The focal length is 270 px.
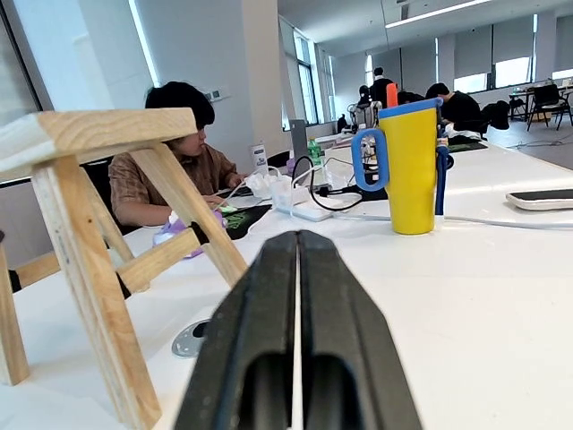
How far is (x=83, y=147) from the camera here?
0.179 metres

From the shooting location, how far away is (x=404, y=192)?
433 millimetres

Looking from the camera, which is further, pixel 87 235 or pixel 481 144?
pixel 481 144

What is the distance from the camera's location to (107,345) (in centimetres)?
20.1

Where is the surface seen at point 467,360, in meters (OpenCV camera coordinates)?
(0.144, 0.107, 0.220)

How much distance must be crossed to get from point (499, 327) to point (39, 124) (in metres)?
0.377

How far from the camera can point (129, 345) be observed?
209 mm

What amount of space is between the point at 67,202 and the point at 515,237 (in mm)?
508

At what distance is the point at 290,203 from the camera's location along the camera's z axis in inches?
26.46

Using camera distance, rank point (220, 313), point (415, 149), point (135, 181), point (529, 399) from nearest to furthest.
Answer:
point (220, 313) < point (529, 399) < point (415, 149) < point (135, 181)

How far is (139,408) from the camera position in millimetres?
207

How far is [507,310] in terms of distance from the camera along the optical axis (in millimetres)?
261

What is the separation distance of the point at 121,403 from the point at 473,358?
0.282 metres

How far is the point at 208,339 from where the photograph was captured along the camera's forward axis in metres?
0.060

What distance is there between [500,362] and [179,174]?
32.7 centimetres

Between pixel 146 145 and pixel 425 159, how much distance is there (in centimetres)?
36.8

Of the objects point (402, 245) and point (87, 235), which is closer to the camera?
point (87, 235)

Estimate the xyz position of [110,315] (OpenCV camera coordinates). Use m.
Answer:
(-0.132, 0.064, 0.201)

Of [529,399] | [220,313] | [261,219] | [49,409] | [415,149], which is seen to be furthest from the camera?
[261,219]

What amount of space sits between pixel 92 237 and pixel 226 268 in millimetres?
135

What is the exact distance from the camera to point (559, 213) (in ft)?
1.363

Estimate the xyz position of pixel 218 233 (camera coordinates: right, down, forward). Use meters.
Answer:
(-0.078, 0.005, 0.296)

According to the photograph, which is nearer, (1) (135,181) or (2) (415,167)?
(2) (415,167)
